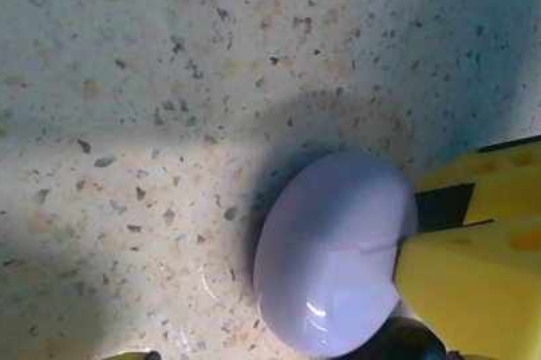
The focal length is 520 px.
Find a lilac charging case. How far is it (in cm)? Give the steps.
Position in the image: (336, 228)
Endpoints: (307, 354), (358, 153)
Apparent size = √((358 - 307)² + (354 - 153)²) = 207 px
Real size ≈ 4.7 cm
Distance from the camera = focal length · real size / apparent size = 520 · 4.7 / 207 = 11.8 cm
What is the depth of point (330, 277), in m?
0.110
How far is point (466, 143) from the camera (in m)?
0.184
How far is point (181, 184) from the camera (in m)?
0.101
